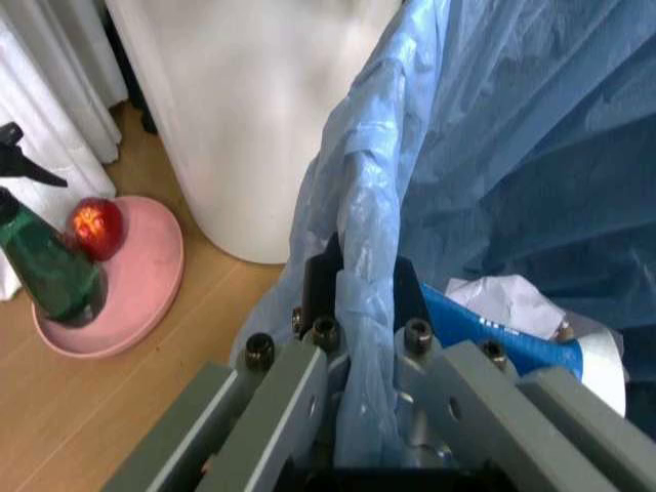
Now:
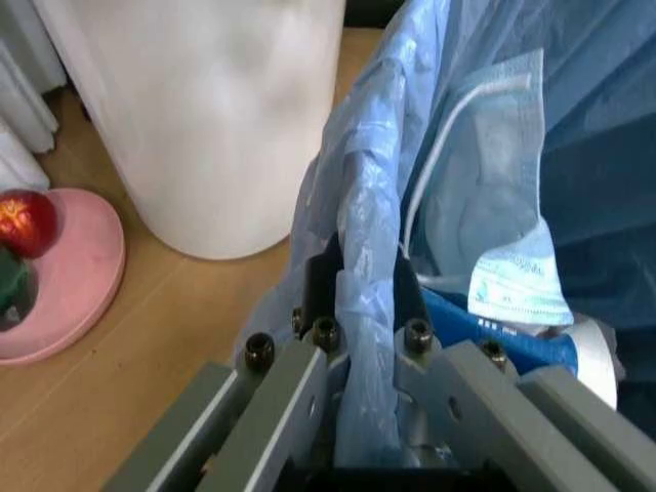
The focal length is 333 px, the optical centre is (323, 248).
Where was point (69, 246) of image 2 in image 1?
[133, 250]
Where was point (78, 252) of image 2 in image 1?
[141, 256]
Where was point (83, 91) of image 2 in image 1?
[153, 106]
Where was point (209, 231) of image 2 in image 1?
[263, 236]
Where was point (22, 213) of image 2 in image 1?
[96, 219]
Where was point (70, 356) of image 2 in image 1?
[136, 352]
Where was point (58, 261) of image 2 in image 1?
[125, 264]
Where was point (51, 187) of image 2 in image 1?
[117, 195]
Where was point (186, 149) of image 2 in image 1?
[246, 157]
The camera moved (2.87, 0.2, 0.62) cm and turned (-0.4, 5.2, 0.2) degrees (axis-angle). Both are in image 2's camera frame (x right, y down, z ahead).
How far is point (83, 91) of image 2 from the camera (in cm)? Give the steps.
Same point in image 1: (153, 106)
Lens distortion: small, but non-square pixels can throw off triangulation
Depth by eye ≈ 36.5 cm
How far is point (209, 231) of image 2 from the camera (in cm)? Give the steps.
Same point in image 1: (263, 236)
Lens distortion: small
Corrected for the turn = (263, 236) rotated by (0.4, -5.2, -0.2) degrees = (231, 234)
Disparity in x = 231 - 209 = 22 px
Pixels from centre = 231 - 323 = -92 px
Depth = (focal length · move right - pixels from centre · move ahead) / disparity = (333 · 2.87 - (-92) · 0.62) / 22 = (955.71 - (-57.04)) / 22 = 1012.75 / 22 = 46.0 cm
